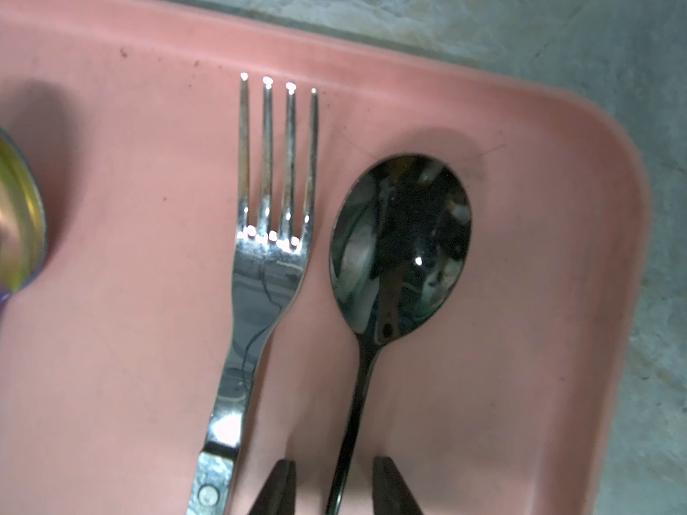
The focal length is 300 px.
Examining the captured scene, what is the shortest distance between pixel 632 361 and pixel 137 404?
0.537ft

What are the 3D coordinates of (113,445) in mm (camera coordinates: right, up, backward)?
(-79, -60, -99)

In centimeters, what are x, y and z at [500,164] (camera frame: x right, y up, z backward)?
(4.7, 2.6, -9.3)

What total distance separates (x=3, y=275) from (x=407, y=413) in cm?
13.5

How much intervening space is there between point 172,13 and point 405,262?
0.095m

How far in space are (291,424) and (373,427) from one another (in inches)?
1.08

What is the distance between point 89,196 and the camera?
0.090 m

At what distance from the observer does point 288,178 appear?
8.9 cm

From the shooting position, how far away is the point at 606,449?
102 millimetres

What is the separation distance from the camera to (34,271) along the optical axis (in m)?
0.089

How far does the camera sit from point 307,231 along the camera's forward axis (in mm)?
91

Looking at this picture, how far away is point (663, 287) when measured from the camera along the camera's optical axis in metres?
0.101

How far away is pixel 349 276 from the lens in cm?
8.9

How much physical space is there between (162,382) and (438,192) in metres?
0.104

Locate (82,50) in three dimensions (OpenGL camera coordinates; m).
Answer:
(-0.082, 0.060, -0.088)

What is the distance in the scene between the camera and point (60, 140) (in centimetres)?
8.9

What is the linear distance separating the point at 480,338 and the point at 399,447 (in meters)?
0.043

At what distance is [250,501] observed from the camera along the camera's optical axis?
10.1 centimetres
